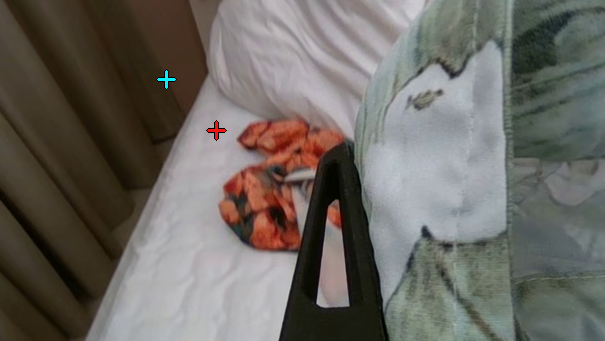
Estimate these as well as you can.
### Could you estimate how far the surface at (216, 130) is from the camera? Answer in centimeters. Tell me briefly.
Roughly 105 cm from the viewpoint.

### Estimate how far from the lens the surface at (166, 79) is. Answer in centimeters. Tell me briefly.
Its depth is about 190 cm.

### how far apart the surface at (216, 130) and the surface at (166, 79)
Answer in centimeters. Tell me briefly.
roughly 95 cm

